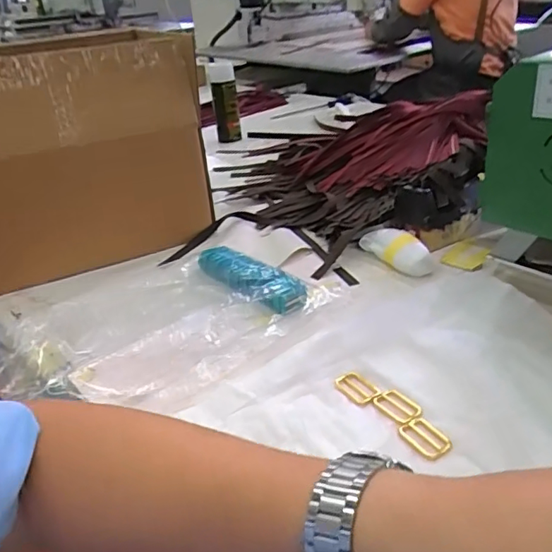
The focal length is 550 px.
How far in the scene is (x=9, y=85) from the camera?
0.73 meters

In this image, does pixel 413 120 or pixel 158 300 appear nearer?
pixel 158 300

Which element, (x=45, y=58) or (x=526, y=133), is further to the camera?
(x=45, y=58)

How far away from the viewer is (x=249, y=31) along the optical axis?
2.29 m

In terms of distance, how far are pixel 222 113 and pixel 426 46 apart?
94.5 centimetres

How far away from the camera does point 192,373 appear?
1.957ft

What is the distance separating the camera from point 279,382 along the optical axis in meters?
0.57

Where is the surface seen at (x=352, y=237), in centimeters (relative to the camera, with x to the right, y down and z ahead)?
(11.8, -5.9, 84.0)

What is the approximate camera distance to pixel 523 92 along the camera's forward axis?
1.466 feet

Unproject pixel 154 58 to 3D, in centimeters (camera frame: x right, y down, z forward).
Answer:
(-18.0, -32.2, 80.5)

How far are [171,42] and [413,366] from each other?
58.1 centimetres

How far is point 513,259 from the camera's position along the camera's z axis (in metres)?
0.67

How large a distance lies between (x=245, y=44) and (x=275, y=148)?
4.285ft

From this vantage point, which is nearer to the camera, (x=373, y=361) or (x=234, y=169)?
(x=373, y=361)

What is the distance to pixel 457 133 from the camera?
938 mm

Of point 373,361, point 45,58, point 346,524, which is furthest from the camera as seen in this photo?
point 45,58

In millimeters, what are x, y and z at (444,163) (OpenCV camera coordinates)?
(258, -173, 836)

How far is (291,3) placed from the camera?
230.6 cm

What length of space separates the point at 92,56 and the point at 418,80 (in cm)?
145.5

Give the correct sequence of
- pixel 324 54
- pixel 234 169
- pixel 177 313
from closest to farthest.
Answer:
pixel 177 313 → pixel 234 169 → pixel 324 54

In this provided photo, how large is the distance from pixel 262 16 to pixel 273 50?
22.5 centimetres

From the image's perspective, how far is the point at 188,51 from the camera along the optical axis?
0.81m

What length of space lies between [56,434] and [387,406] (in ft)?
1.10
